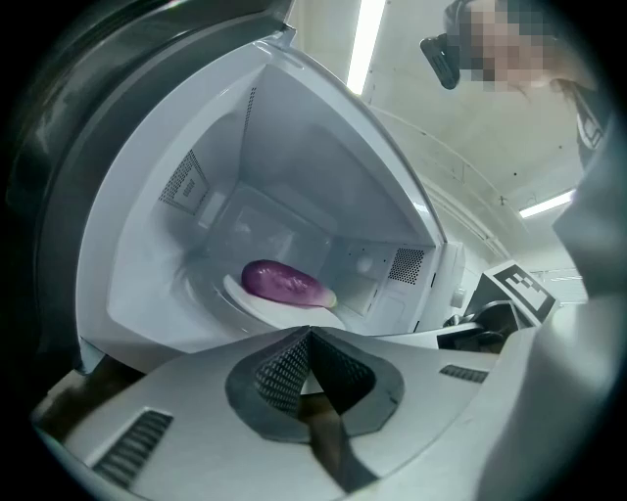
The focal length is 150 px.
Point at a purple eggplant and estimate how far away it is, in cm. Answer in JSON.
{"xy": [266, 279], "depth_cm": 15.2}
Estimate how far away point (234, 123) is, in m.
0.094
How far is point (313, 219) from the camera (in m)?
0.329
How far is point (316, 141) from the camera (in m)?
0.114
